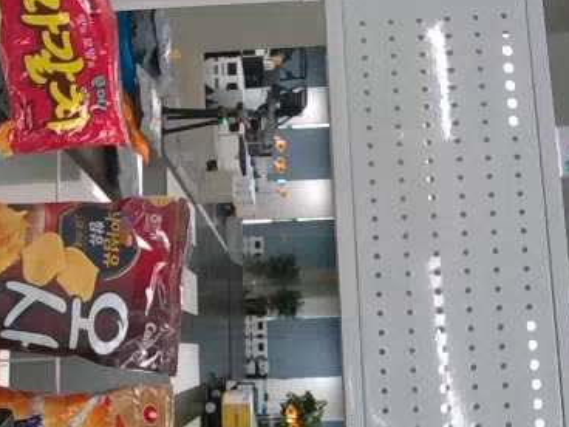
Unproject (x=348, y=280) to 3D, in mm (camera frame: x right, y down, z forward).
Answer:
(52, 56, 505)

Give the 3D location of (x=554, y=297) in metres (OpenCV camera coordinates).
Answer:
(0.220, 0.070, 0.507)

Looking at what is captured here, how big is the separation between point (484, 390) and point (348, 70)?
11.44 inches

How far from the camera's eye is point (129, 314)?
49.6 centimetres

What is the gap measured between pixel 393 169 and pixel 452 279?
104mm

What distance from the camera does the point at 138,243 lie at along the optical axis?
511 mm

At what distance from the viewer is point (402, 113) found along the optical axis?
1.753 feet

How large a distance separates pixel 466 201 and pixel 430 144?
0.187 feet

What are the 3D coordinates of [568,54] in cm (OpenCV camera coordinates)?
(118.6, -66.2, 267.6)

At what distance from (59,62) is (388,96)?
274 mm

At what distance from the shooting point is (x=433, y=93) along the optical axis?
53.9 centimetres

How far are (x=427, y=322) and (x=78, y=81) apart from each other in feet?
1.145

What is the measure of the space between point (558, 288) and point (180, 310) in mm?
321

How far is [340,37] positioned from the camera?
54.5 cm

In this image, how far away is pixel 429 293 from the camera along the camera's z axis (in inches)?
19.89

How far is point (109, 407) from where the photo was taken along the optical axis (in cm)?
45.6

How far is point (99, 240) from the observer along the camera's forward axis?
1.605 feet

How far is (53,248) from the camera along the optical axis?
0.466 meters
